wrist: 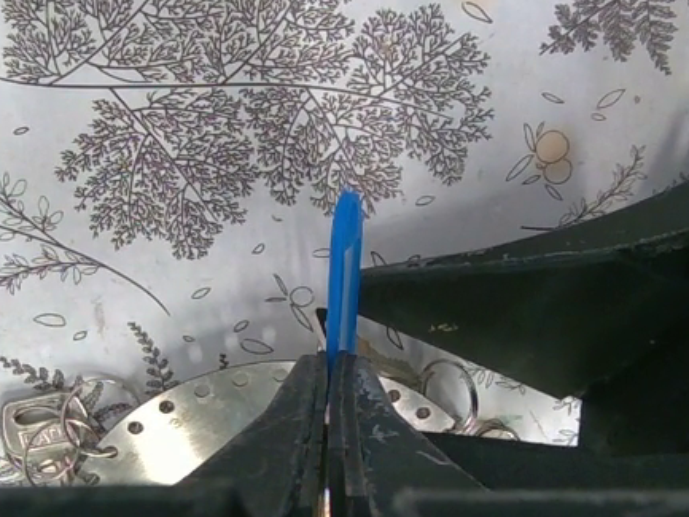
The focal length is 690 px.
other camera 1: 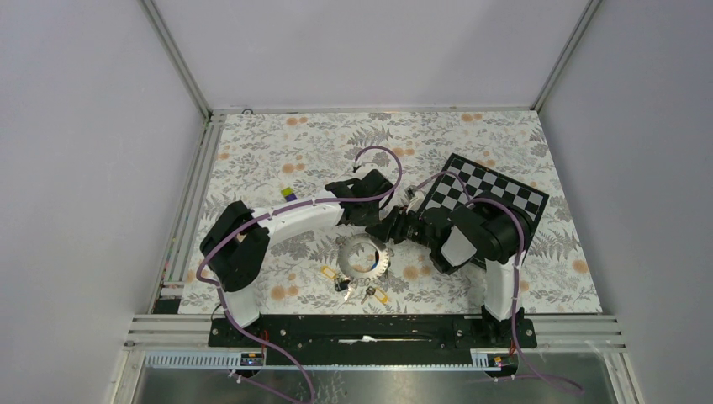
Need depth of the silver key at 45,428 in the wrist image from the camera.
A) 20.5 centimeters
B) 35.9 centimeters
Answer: A) 20.5 centimeters
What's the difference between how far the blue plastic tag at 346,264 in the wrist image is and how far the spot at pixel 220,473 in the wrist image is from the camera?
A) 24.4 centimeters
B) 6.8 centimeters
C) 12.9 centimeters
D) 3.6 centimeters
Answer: B) 6.8 centimeters
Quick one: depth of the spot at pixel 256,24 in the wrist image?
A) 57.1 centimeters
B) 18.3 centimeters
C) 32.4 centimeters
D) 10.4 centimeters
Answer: B) 18.3 centimeters
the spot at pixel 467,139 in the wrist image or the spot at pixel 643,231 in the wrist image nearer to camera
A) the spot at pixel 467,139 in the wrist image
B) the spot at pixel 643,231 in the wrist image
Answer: B) the spot at pixel 643,231 in the wrist image
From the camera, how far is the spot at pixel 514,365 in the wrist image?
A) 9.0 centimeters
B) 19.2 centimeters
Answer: B) 19.2 centimeters
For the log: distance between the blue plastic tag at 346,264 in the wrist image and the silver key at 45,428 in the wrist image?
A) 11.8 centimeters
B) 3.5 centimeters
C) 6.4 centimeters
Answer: A) 11.8 centimeters
